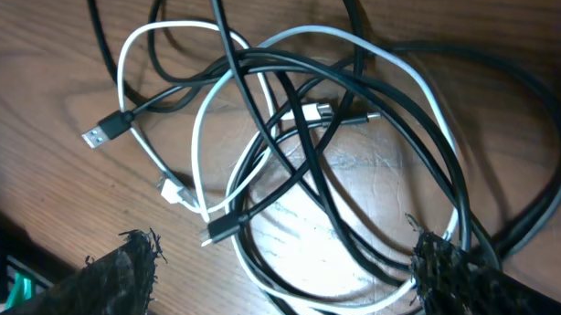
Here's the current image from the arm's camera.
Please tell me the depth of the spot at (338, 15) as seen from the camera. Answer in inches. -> 6.2 in
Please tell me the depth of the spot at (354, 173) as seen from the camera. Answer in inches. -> 6.7 in
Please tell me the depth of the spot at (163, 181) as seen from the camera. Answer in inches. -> 8.8 in
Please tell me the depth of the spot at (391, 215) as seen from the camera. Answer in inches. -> 6.6 in
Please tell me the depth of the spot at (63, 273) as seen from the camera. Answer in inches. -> 11.6 in
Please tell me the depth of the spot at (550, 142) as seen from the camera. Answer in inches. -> 5.3 in
